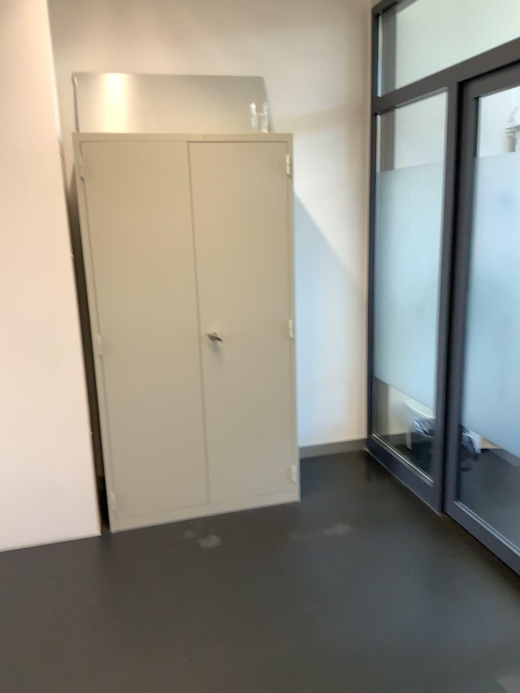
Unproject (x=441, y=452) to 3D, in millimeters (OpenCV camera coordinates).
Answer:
(916, 568, 2902)

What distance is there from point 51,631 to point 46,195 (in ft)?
5.84

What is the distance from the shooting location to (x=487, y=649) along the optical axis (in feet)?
6.72

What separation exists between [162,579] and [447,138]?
7.51 ft

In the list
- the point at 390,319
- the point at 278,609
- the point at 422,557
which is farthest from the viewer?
the point at 390,319

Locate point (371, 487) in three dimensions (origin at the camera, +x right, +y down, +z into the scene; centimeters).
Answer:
(64, 85, 330)

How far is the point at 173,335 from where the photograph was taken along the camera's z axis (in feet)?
9.14

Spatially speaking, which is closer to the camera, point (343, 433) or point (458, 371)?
point (458, 371)

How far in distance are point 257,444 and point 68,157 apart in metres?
1.65

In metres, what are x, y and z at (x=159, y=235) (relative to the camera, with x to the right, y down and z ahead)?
(-0.46, -0.48, 2.67)

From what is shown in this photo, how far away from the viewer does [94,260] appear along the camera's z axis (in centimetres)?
262

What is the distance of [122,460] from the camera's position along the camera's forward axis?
9.30 ft

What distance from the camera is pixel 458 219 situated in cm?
265

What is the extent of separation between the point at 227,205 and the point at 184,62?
0.94 m

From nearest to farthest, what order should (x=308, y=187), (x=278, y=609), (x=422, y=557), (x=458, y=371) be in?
(x=278, y=609)
(x=422, y=557)
(x=458, y=371)
(x=308, y=187)

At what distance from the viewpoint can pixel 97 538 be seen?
2.83 metres

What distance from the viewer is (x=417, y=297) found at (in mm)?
3428

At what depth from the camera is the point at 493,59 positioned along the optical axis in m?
2.31

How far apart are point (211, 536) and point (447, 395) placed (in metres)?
1.35

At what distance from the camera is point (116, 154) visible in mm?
2549

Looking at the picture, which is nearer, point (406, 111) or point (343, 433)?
point (406, 111)

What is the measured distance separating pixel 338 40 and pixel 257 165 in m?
1.09

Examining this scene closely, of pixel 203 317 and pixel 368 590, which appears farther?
pixel 203 317
